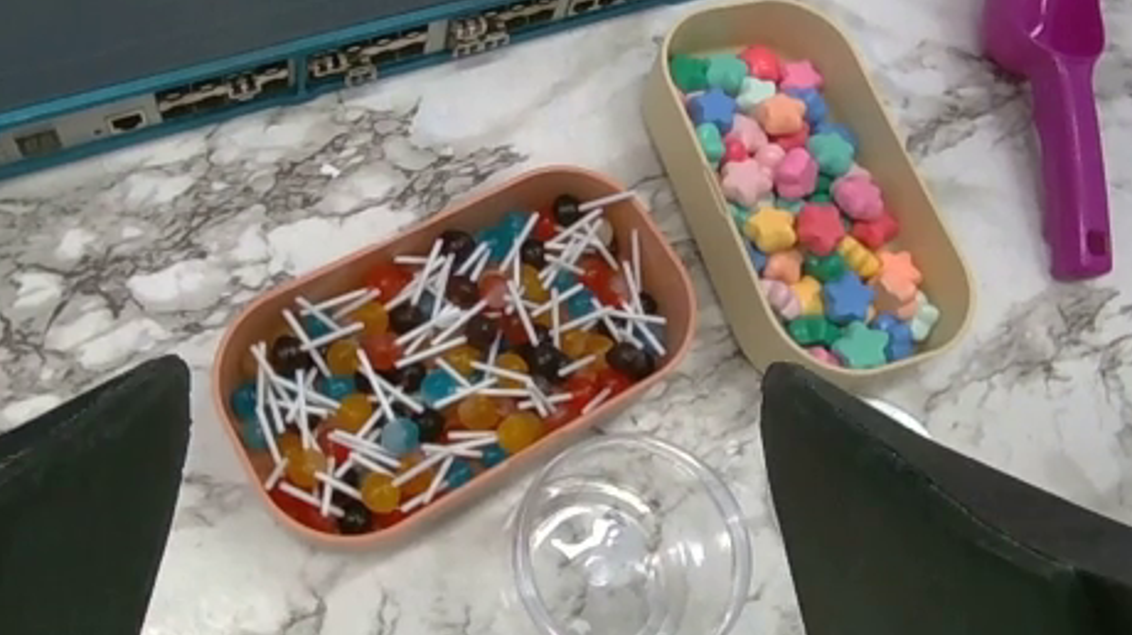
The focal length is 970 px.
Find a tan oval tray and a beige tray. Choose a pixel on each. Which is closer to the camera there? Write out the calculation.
Tan oval tray: pixel (527, 190), depth: about 41.1 cm
Beige tray: pixel (791, 28), depth: about 48.1 cm
Compare the depths: 41.1 < 48.1
Closer to the camera: tan oval tray
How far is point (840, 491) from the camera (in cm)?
11.4
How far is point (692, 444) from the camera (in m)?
0.413
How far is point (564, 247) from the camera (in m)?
0.412
